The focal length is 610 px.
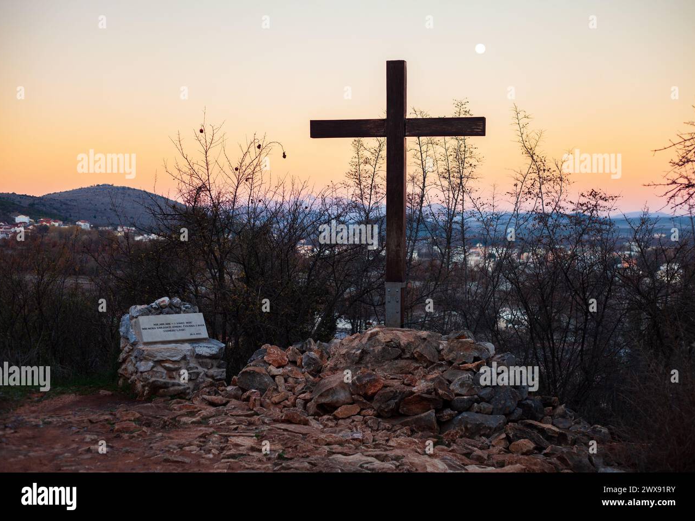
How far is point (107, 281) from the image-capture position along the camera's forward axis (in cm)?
1285

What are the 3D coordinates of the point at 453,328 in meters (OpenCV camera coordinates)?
(2.36, 1.50, 13.51)

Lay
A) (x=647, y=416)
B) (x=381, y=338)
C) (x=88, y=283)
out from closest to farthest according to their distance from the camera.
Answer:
(x=647, y=416) → (x=381, y=338) → (x=88, y=283)

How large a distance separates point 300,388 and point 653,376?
3.91 m

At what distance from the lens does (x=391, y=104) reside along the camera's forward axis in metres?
8.50

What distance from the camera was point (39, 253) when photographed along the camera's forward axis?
13.3 metres

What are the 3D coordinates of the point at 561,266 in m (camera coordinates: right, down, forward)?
(3.89, 0.10, 11.10)

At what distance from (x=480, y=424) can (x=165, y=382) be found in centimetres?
405

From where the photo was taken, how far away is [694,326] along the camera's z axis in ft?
28.5

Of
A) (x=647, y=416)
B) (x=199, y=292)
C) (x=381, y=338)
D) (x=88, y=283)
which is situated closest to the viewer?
(x=647, y=416)

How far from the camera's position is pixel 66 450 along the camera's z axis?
5.75 m

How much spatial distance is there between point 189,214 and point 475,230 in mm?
6420

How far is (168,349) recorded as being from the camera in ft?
26.9

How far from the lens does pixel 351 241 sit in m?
12.0

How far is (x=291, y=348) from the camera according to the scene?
8.36 meters

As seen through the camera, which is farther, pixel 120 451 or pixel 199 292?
pixel 199 292

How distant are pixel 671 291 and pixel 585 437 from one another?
4539 millimetres

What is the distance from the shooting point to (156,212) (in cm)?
1135

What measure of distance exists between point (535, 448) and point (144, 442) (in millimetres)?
3971

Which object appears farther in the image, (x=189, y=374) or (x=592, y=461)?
(x=189, y=374)

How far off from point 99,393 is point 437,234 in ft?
27.1
